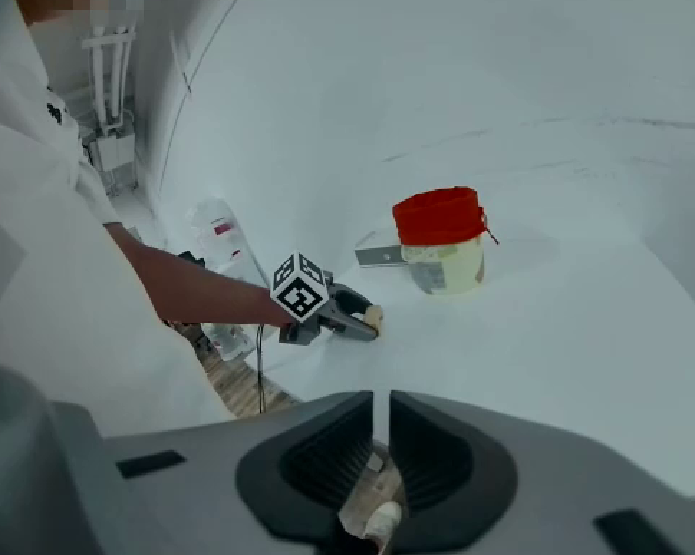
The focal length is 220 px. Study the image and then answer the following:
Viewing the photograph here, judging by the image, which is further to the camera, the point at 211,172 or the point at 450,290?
the point at 211,172

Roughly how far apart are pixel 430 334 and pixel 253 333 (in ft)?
5.243

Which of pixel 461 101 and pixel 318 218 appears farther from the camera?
pixel 318 218

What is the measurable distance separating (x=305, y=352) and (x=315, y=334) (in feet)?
0.220

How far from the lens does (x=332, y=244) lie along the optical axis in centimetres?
97.9

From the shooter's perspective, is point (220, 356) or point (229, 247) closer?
point (229, 247)

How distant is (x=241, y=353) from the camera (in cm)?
201.1

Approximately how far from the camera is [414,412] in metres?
0.079

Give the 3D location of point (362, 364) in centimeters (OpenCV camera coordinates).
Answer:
(2.3, 14.6, 34.4)

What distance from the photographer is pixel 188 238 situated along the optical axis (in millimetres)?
2407

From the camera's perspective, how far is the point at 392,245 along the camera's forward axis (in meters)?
0.614

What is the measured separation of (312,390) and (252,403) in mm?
1379

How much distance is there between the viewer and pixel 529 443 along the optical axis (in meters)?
0.042

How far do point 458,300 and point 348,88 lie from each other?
0.711m

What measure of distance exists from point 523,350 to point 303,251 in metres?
1.050

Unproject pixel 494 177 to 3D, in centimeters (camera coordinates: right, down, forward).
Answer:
(37.7, -27.3, 46.5)

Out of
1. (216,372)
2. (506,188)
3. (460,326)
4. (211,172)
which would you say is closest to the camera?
(460,326)

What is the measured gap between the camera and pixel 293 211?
3.377 feet

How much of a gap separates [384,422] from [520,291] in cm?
33.7

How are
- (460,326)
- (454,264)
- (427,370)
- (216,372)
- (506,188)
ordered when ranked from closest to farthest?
1. (427,370)
2. (460,326)
3. (454,264)
4. (506,188)
5. (216,372)

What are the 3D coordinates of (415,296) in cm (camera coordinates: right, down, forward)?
(15.0, 4.1, 46.1)

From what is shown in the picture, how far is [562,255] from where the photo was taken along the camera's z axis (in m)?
0.358

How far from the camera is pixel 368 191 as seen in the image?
0.730 metres
